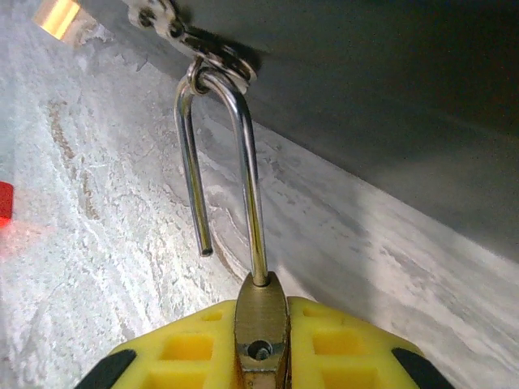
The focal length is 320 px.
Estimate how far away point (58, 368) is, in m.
0.15
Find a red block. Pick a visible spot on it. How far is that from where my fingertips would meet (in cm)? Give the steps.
Where the fingertips would meet: at (264, 314), depth ≈ 9.3 cm
Red block: at (6, 188), depth ≈ 21.8 cm
Ahead = object depth - fingertip depth = 21.8 - 9.3 = 12.5 cm
Right of the fingertips ≈ -17.8 cm
Down from the fingertips ≈ -4.0 cm
Total distance = sqrt(ahead^2 + right^2 + down^2) = sqrt(12.5^2 + (-17.8)^2 + (-4.0)^2) = 22.1 cm
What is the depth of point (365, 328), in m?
0.07
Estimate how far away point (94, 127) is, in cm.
19.2
